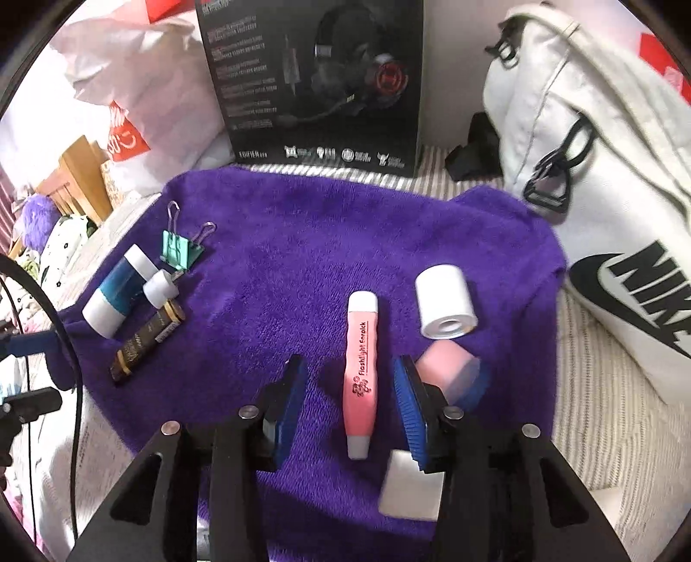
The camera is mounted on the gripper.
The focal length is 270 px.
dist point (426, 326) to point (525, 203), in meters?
0.106m
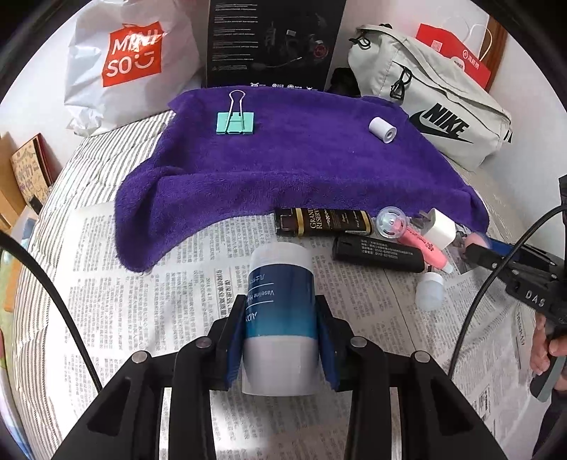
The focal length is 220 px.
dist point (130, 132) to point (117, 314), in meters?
0.259m
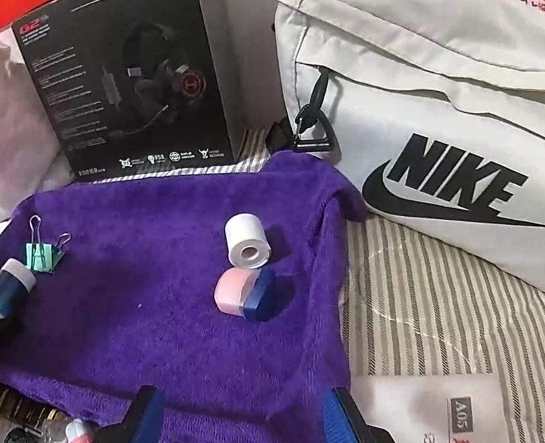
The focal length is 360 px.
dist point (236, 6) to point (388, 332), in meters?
0.369m
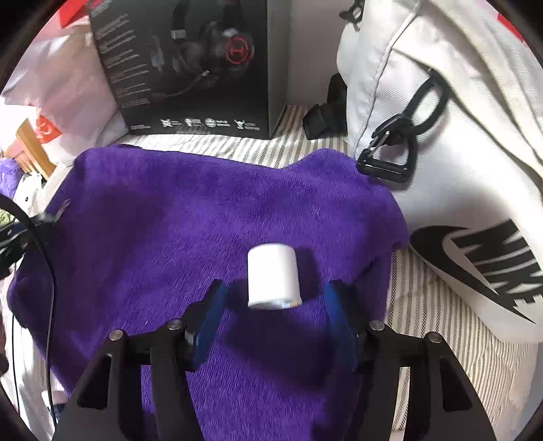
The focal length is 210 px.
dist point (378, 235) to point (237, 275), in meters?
0.090m
